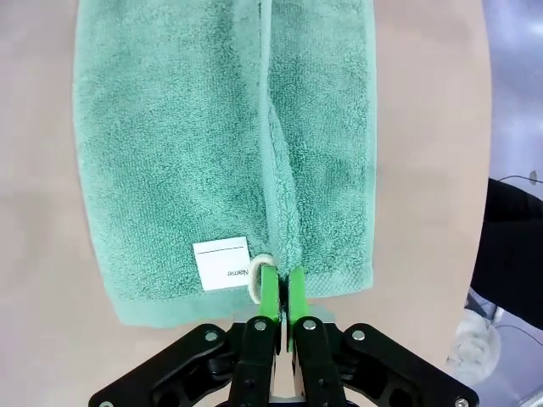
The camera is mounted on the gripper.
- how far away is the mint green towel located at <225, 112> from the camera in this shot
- around 17 centimeters
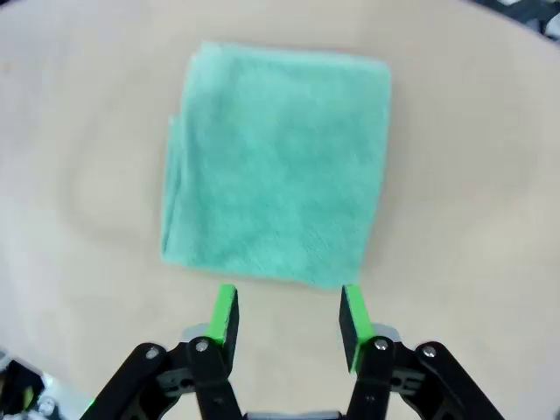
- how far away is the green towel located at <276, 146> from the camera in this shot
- around 25 centimeters
